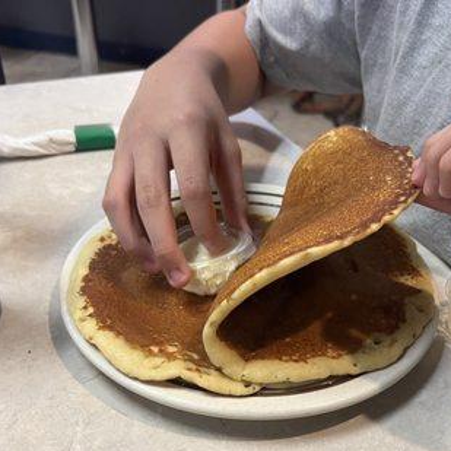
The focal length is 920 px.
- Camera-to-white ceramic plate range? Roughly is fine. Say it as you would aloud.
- four hundred ninety-nine millimetres
